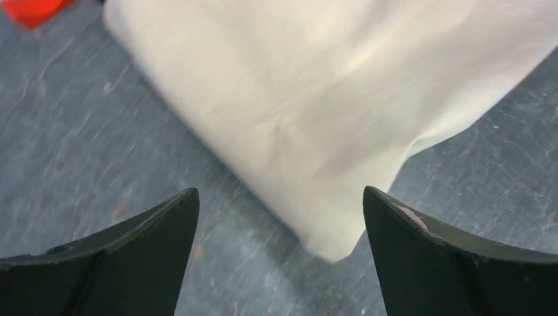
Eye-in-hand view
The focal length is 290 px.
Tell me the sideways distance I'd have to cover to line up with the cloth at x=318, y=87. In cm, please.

3.7cm right.

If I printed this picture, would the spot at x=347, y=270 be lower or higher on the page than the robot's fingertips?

Lower.

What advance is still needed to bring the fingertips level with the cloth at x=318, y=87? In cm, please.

14.4cm.

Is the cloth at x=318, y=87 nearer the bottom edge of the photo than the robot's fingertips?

No.

